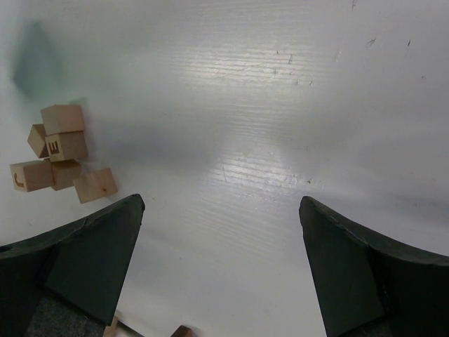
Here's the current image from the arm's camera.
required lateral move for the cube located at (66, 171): left
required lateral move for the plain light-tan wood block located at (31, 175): left
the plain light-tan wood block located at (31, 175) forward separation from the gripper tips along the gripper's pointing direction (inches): 4.0
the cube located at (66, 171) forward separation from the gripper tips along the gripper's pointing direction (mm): 122
